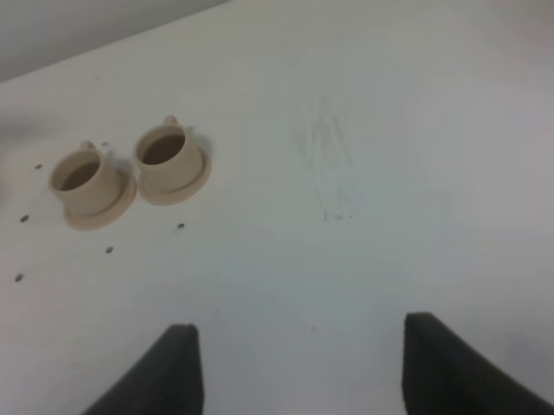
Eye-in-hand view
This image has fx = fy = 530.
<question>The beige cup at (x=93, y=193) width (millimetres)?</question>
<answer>77 mm</answer>
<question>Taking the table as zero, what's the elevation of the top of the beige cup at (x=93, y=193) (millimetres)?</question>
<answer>65 mm</answer>
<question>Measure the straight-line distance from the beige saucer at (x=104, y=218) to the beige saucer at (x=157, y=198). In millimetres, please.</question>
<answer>57 mm</answer>
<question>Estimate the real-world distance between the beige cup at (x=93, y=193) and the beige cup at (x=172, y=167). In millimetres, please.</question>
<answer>80 mm</answer>
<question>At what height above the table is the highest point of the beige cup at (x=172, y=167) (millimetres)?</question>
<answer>60 mm</answer>
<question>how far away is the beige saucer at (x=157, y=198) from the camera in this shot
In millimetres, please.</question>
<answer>556 mm</answer>
